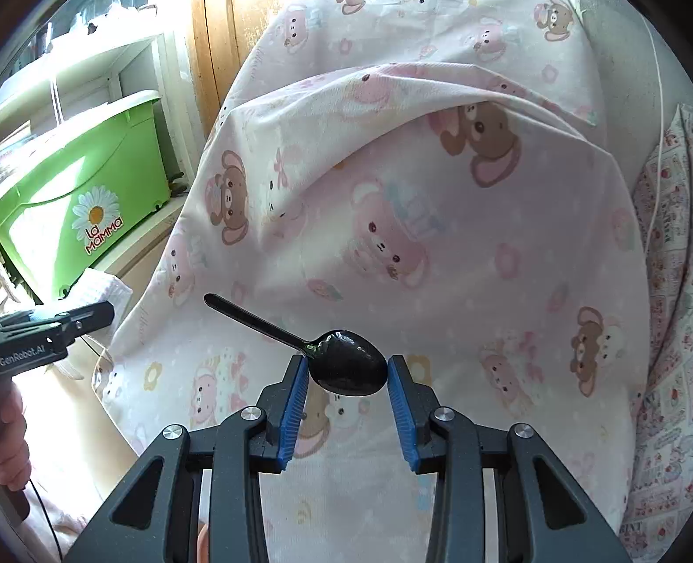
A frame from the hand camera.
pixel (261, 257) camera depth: 27.4 centimeters
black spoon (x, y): (348, 368)
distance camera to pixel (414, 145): 13.4 centimeters
